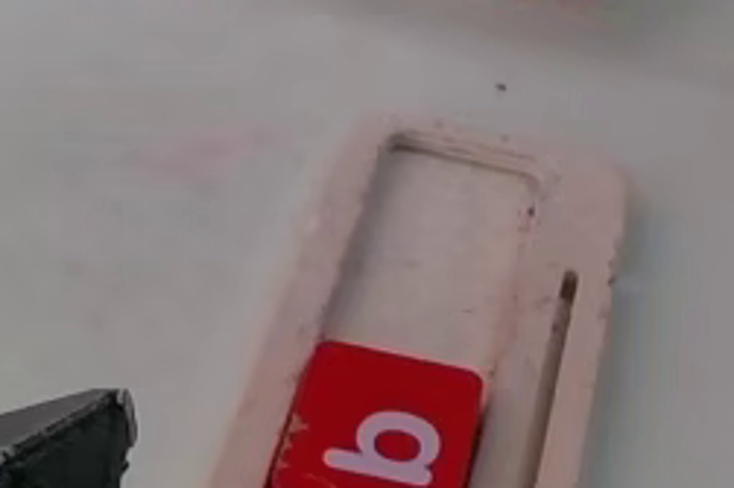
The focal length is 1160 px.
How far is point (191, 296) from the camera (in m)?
0.216
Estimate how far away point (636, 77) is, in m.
0.261
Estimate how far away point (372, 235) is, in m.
0.224
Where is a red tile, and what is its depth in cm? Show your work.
Position in the image: (381, 422)
Endpoints: (291, 413), (473, 456)
Apparent size = √((473 - 291)² + (456 - 413)²) = 187 px
True size ≈ 3.1 cm
Distance = focal length × true size / apparent size = 1160 × 3.1 / 187 = 19.2 cm
